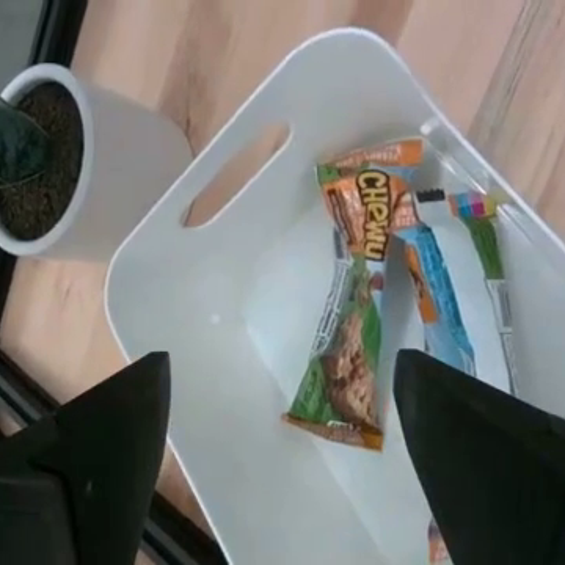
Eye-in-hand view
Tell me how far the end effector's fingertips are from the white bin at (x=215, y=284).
6in
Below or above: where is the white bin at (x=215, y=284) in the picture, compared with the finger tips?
above
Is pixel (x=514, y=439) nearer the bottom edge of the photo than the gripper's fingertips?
yes
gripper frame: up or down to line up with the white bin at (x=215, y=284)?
down
